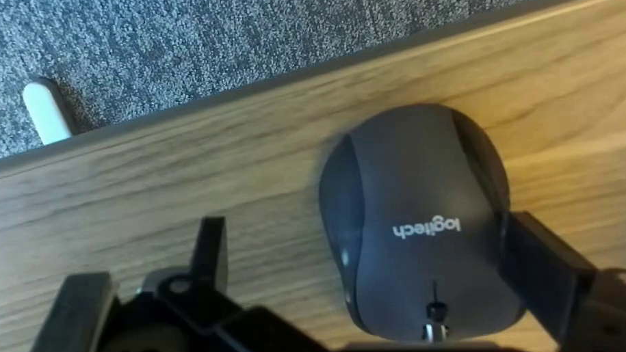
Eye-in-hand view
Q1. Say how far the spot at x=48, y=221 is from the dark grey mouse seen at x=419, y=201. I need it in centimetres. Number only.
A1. 15.3

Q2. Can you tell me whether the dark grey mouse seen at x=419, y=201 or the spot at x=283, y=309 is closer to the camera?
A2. dark grey mouse seen at x=419, y=201

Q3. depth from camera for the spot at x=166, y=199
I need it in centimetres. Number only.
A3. 20.2

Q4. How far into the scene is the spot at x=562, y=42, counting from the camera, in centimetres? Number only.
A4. 17.8

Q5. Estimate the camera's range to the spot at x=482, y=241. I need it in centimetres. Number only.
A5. 16.2

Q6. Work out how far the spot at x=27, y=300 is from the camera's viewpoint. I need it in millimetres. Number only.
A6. 222

